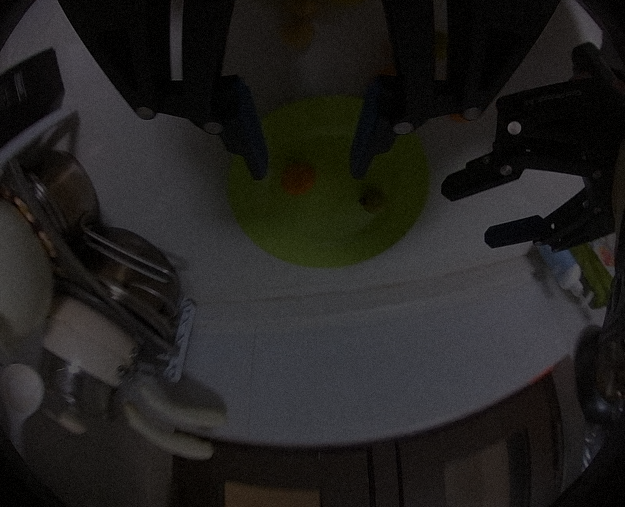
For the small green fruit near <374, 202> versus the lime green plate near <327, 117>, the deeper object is the small green fruit.
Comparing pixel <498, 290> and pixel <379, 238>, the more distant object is pixel <498, 290>.
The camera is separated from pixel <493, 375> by twenty-five centimetres.
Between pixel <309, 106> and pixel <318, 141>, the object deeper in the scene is pixel <318, 141>.
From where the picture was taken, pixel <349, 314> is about thirty-seven centimetres away.
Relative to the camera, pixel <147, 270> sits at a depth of twenty-five centimetres.
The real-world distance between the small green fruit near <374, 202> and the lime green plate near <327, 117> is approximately ten centimetres.
